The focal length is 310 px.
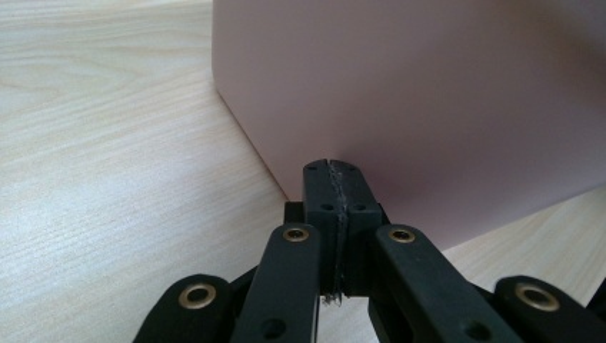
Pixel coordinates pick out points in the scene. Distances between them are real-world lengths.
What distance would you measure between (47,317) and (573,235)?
0.942 ft

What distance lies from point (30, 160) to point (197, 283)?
0.411 feet

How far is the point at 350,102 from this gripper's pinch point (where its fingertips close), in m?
0.039

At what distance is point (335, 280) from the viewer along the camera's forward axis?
3.28 inches

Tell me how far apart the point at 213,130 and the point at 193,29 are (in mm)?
84

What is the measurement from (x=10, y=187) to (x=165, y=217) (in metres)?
0.061

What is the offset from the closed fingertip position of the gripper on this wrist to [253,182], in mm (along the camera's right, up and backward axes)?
(-35, 2, -45)

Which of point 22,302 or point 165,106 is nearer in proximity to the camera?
point 22,302

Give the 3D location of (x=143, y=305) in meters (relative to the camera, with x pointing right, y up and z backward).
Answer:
(-0.061, -0.051, -0.119)

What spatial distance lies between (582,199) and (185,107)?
281 millimetres

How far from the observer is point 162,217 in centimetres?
13.7

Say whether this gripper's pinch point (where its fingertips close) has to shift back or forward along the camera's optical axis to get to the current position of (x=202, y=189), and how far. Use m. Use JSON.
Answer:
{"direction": "forward", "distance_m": 0.035}

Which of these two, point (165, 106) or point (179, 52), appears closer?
point (165, 106)

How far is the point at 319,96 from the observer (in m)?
0.093

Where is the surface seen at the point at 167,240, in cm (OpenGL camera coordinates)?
(-5.8, -3.0, -13.3)

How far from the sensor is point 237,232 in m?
0.143

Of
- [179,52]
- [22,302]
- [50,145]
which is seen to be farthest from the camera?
[179,52]

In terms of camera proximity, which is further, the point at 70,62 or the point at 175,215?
the point at 70,62

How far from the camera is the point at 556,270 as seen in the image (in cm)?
18.5

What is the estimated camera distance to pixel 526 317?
0.167ft

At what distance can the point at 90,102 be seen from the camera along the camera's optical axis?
156 millimetres

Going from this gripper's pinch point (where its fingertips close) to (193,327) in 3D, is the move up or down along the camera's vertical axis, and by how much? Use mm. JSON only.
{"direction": "down", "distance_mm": 18}

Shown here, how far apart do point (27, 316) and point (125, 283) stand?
30mm

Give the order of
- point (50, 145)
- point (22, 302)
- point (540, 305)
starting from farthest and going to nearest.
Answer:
point (50, 145) → point (22, 302) → point (540, 305)

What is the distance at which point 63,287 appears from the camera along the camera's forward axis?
0.114 metres

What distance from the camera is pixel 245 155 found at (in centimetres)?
16.5

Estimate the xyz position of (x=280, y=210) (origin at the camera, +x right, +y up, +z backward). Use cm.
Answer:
(-1.1, -1.9, -15.4)
